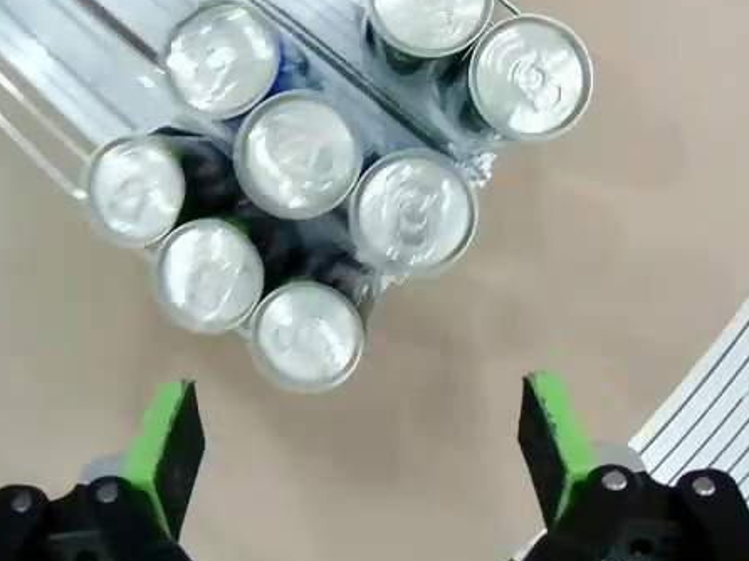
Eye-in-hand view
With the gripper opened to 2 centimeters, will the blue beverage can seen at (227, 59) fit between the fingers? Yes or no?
No.
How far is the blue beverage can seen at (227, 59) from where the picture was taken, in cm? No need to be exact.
Estimated at 24 centimeters.
